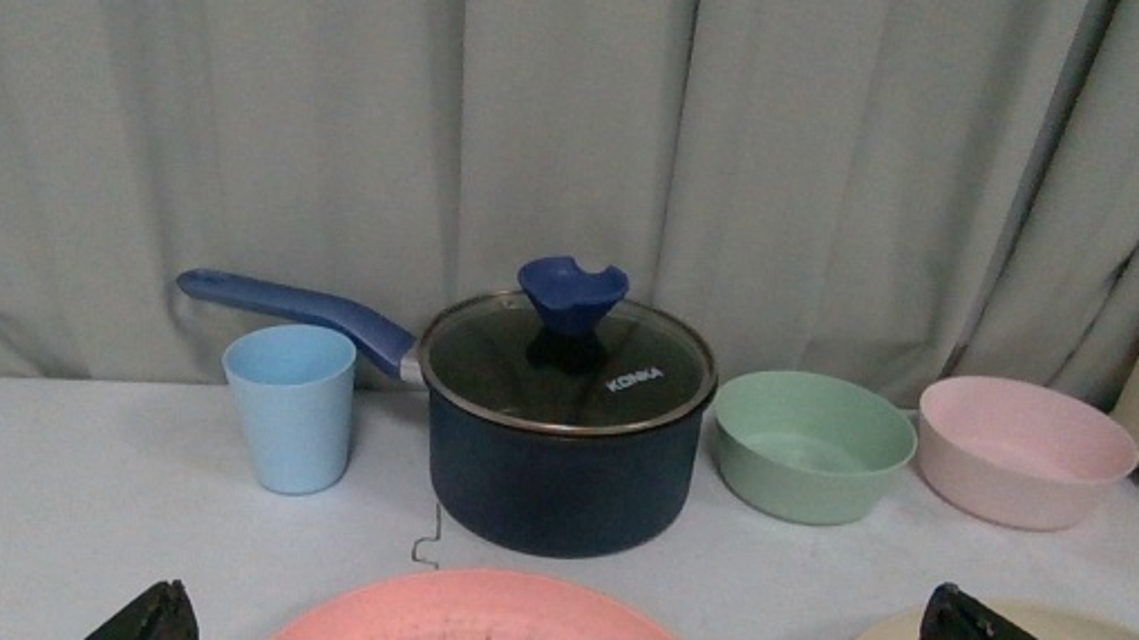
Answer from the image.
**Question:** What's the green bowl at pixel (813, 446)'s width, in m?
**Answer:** 0.116 m.

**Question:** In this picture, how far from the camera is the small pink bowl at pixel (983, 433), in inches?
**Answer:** 23.6 in.

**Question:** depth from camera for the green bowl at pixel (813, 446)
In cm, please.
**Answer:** 59.2 cm.

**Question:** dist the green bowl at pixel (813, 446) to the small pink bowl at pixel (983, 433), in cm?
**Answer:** 12.0 cm.

